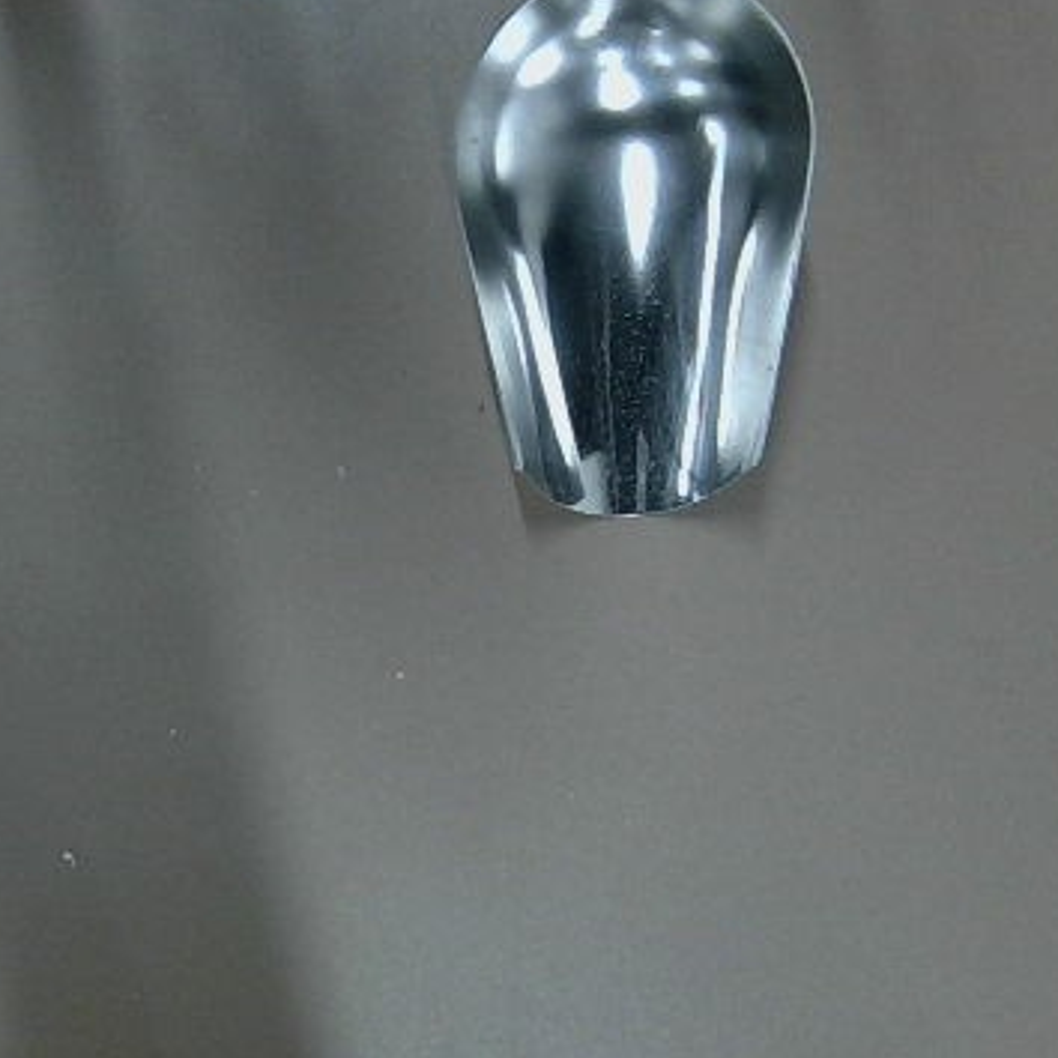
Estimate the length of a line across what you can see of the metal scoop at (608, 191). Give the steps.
Physical size ≈ 9.3 cm
Endpoints: (461, 191), (805, 191)
Apparent size = 805 - 461 = 344 px
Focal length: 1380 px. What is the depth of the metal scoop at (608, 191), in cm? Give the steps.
Distance = focal length × physical size / apparent size = 1380 × 9.3 / 344 = 37.3 cm
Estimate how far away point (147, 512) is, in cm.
41.7
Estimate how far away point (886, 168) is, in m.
0.407
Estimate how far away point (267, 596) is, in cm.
41.5
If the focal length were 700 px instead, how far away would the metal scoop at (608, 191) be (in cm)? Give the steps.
Distance = focal length × physical size / apparent size = 700 × 9.3 / 344 = 18.9 cm
